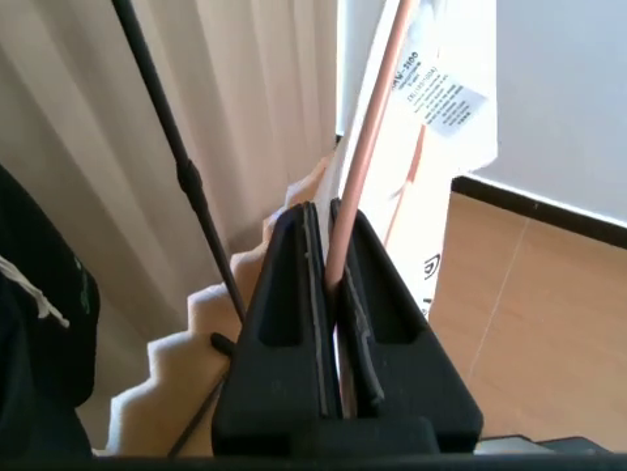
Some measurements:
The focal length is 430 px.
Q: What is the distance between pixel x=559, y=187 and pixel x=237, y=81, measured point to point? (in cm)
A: 107.7
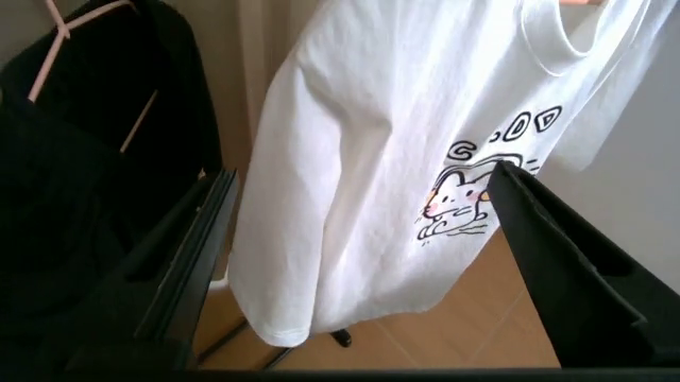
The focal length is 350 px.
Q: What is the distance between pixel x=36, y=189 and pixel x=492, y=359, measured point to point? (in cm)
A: 135.1
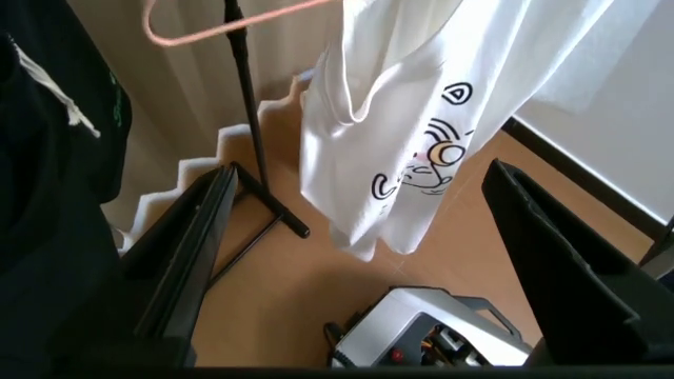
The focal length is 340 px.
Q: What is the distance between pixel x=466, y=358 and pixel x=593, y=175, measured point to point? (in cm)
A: 91.8
